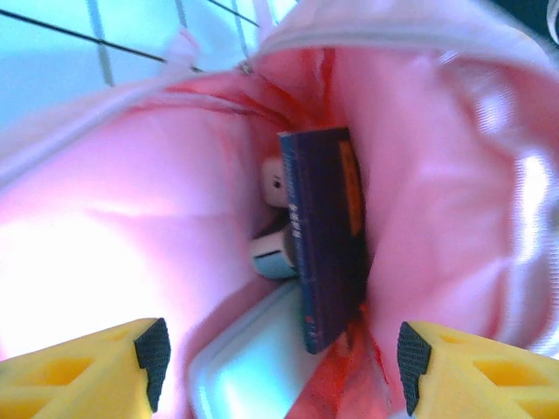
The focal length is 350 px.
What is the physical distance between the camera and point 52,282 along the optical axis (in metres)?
0.218

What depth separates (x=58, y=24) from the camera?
257 mm

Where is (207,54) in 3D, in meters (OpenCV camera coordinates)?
(-0.079, -0.176, 0.385)

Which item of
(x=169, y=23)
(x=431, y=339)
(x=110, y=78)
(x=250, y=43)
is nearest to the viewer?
(x=431, y=339)

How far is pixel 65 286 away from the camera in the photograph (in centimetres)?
22.3

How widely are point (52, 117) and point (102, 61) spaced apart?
72 millimetres

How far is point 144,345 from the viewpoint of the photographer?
7.9cm

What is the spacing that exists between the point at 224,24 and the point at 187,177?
9.10 inches

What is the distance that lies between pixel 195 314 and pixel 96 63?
220 mm

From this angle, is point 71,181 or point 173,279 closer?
point 71,181

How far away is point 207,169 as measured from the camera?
331 millimetres

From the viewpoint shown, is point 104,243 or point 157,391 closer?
point 157,391

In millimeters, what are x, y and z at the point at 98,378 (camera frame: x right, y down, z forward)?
(-33, 30, 62)

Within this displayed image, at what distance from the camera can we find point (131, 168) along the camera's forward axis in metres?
0.271

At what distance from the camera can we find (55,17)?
256 millimetres

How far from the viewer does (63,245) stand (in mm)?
227

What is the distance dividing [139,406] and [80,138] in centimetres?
22.3
